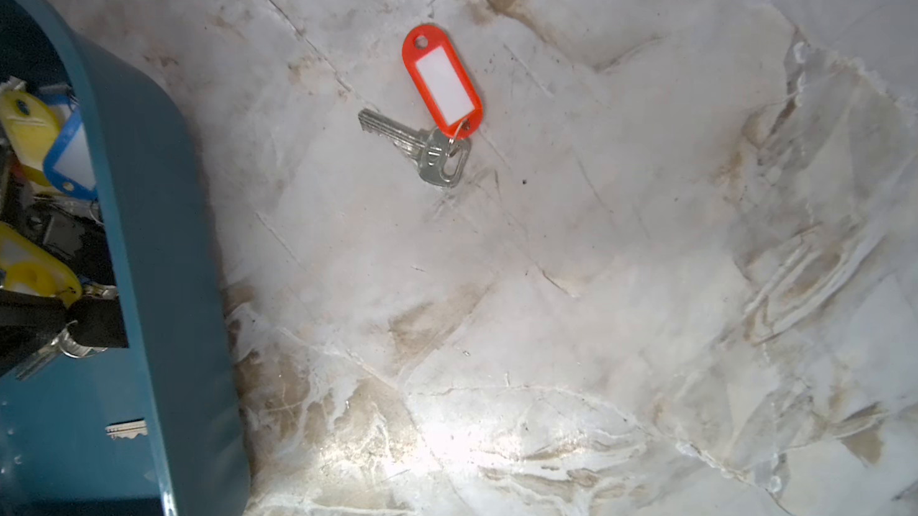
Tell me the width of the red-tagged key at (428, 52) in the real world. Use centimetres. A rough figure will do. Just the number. 2
